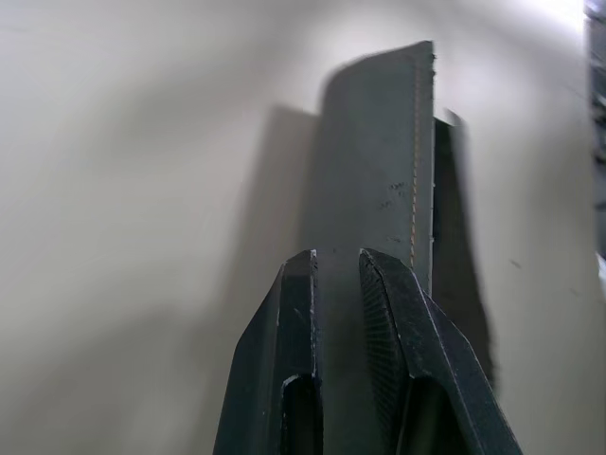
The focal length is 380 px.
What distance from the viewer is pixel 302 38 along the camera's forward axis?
7.83 inches

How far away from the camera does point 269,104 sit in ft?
0.572

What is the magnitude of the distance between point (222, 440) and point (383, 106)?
11.1 centimetres

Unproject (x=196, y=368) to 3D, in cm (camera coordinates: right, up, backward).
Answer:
(-3.5, -4.5, -12.2)

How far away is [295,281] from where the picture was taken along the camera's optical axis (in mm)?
76

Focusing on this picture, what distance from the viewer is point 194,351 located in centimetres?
12.4

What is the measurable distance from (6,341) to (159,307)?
4.3cm

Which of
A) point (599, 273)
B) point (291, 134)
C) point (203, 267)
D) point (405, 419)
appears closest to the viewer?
point (405, 419)

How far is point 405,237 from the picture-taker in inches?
4.07

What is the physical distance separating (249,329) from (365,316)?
2.8 cm

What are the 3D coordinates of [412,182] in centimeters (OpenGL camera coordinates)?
(3.2, 1.4, -11.0)

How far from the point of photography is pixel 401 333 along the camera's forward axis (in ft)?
0.210

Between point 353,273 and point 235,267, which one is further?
point 235,267

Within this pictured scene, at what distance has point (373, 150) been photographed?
124 millimetres

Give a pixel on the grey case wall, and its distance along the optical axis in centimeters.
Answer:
[378, 161], 12.0 centimeters

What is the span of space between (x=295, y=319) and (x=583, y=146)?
0.925 feet

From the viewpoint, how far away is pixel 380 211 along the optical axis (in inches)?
4.43

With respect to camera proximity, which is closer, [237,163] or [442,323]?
[442,323]
